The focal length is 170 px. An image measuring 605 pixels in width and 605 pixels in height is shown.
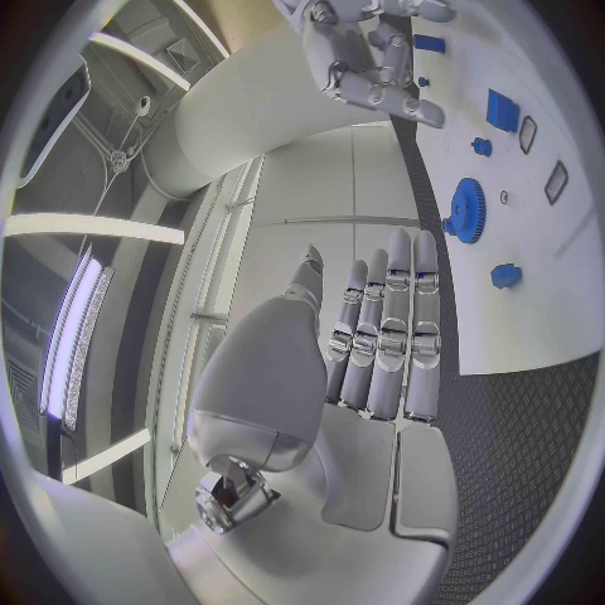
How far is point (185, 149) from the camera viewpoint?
3.993 feet

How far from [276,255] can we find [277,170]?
2.480 ft

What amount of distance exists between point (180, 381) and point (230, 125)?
7.217 feet

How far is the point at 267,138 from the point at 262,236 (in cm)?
80.3

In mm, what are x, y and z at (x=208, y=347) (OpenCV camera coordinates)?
(-1060, 367, 1677)

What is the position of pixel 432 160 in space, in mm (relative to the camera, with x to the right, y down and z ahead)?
(231, -209, 212)

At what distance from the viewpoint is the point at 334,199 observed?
3.727 ft

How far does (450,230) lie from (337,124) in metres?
1.532

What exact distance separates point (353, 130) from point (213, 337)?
2.210 metres

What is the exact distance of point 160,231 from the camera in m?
1.175

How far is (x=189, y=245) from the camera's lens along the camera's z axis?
168.9cm

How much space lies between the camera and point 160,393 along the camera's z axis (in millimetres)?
1376

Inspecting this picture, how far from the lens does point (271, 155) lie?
148.8cm

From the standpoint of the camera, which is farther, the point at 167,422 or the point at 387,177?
the point at 167,422

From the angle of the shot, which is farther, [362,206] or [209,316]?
[209,316]

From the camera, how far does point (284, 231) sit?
120.8cm

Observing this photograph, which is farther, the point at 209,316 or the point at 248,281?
the point at 209,316

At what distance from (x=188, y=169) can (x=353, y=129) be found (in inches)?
70.85

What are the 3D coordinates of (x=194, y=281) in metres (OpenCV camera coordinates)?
(-1.322, -0.229, 1.785)

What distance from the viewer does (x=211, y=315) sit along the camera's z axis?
1.692 metres

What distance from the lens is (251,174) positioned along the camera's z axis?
2.099 meters
